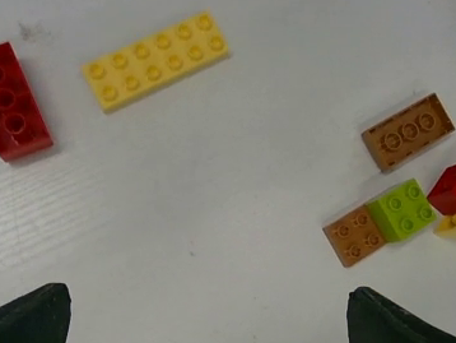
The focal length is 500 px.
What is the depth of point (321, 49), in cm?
35.7
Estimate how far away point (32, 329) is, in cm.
12.2
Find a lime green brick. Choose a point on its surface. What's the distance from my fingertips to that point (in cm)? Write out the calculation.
Where the fingertips would meet: pixel (204, 295), depth ≈ 14.9 cm
Lime green brick: pixel (401, 211), depth ≈ 32.5 cm
Forward = object depth − fingertip depth = 32.5 − 14.9 = 17.6 cm
Right of the fingertips ≈ 12.3 cm
Down from the fingertips ≈ -3.5 cm
Straight-line distance = √(forward² + right² + down²) = √(17.6² + 12.3² + (-3.5)²) = 21.8 cm
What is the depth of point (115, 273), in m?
0.32
